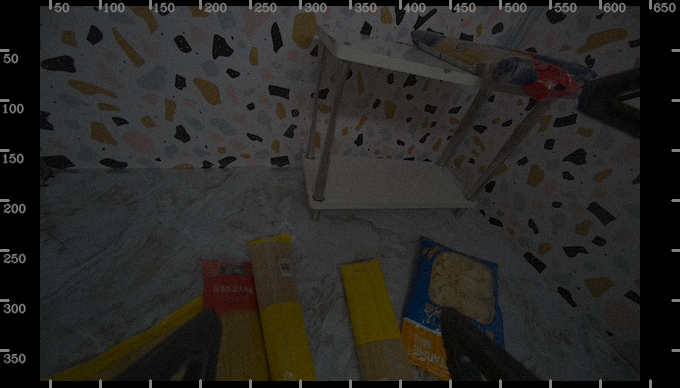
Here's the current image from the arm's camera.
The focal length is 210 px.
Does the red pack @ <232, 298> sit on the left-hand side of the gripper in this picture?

yes

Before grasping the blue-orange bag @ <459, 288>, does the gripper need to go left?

no

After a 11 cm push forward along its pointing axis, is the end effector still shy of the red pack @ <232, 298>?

yes

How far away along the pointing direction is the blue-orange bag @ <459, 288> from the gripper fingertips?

24.3 cm

